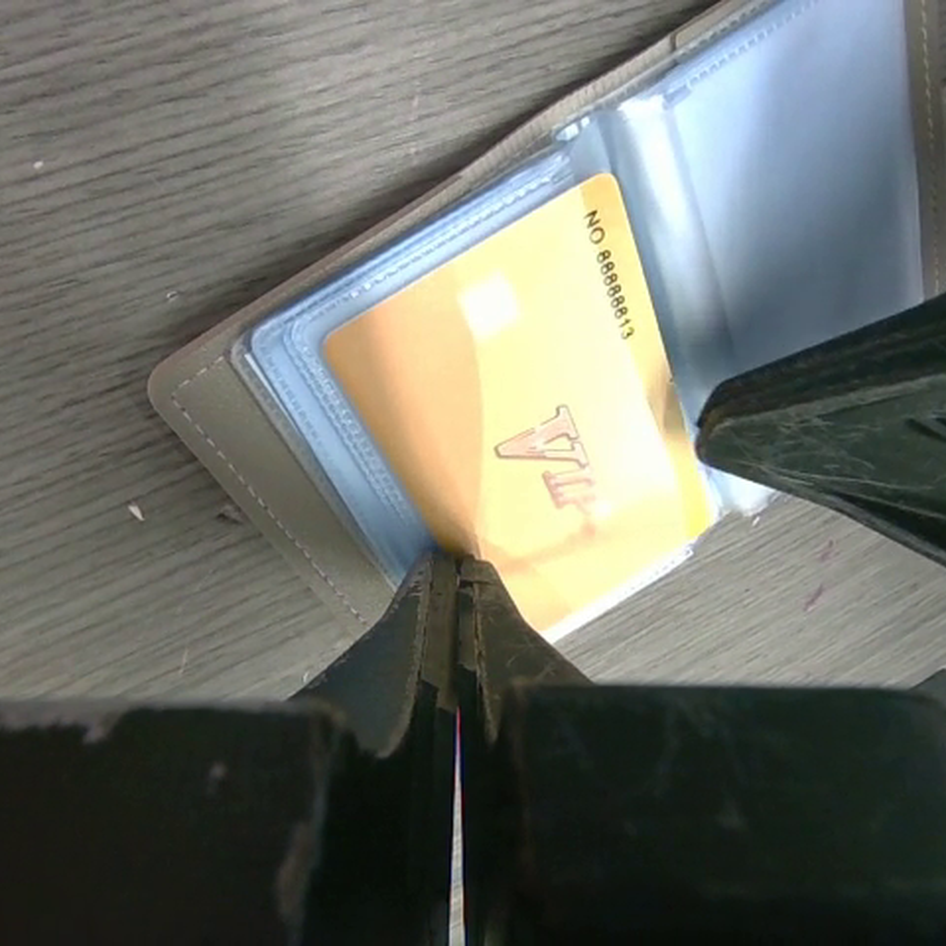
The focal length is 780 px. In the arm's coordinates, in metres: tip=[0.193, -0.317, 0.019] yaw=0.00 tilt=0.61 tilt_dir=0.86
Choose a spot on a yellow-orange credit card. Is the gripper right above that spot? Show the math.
Yellow-orange credit card: at (509, 424)
Where the gripper would land: (436, 551)
Offset right in the image: about 0.009 m
Offset up in the image: about 0.030 m
Image right, in the arm's axes = (cos(yaw), sin(yaw)) = (cos(0.00), sin(0.00)) = (1.000, 0.000)
Image up, in the arm's axes = (-sin(yaw), cos(yaw)) = (0.000, 1.000)
Move = offset right * image right + offset up * image up = 0.009 * (1.000, 0.000) + 0.030 * (0.000, 1.000) = (0.009, 0.030) m
New position = tip + move = (0.193, -0.317) + (0.009, 0.030) = (0.202, -0.287) m
Length of the move = sqrt(0.009^2 + 0.030^2) = 0.031 m
Lined up (within 0.02 m)? 0.031 >= 0.02, so no
